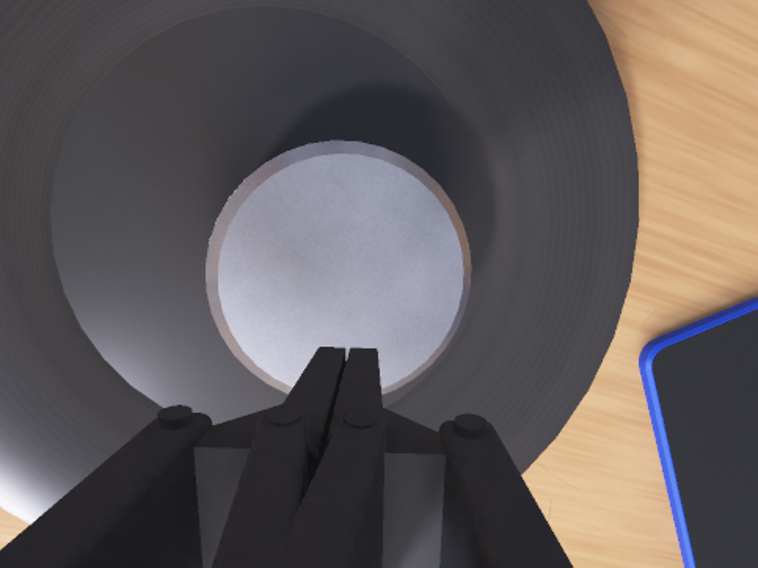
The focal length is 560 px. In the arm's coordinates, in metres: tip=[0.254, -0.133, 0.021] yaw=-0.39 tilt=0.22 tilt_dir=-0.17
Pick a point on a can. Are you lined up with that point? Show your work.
Can: pixel (338, 262)
Spot straight below the gripper: (324, 320)
Gap right in the image ≈ 0.004 m
Gap up in the image ≈ 0.019 m
Image right, in the arm's axes = (cos(yaw), sin(yaw)) = (cos(-0.39), sin(-0.39)) = (0.925, -0.380)
Image up, in the arm's axes = (-sin(yaw), cos(yaw)) = (0.380, 0.925)
Move = gap right · image right + gap up · image up = 0.004 · (0.925, -0.380) + 0.019 · (0.380, 0.925) = (0.011, 0.016) m
Goal = tip + move = (0.254, -0.133) + (0.011, 0.016) = (0.265, -0.117) m
Distance to move = √(0.011² + 0.016²) = 0.019 m
Lined up (within 0.02 m)? 0.019 < 0.02, so yes
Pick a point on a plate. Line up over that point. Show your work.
Plate: pixel (236, 91)
Spot straight below the gripper: (324, 320)
Gap right in the image ≈ -0.027 m
Gap up in the image ≈ 0.072 m
Image right, in the arm's axes = (cos(yaw), sin(yaw)) = (cos(-0.39), sin(-0.39)) = (0.925, -0.380)
Image up, in the arm's axes = (-sin(yaw), cos(yaw)) = (0.380, 0.925)
Move = gap right · image right + gap up · image up = -0.027 · (0.925, -0.380) + 0.072 · (0.380, 0.925) = (0.002, 0.077) m
Goal = tip + move = (0.254, -0.133) + (0.002, 0.077) = (0.256, -0.056) m
Distance to move = √(0.002² + 0.077²) = 0.077 m
Lined up already (within 0.02 m)? 0.077 ≥ 0.02, so no
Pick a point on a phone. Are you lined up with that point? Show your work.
Phone: pixel (725, 441)
Spot straight below the gripper: (324, 320)
Gap right in the image ≈ 0.185 m
Gap up in the image ≈ -0.070 m
Image right, in the arm's axes = (cos(yaw), sin(yaw)) = (cos(-0.39), sin(-0.39)) = (0.925, -0.380)
Image up, in the arm's axes = (-sin(yaw), cos(yaw)) = (0.380, 0.925)
Move = gap right · image right + gap up · image up = 0.185 · (0.925, -0.380) + (-0.070) · (0.380, 0.925) = (0.145, -0.135) m
Goal = tip + move = (0.254, -0.133) + (0.145, -0.135) = (0.399, -0.268) m
Distance to move = √(0.145² + (-0.135)²) = 0.198 m
Lined up (within 0.02 m)? 0.198 ≥ 0.02, so no
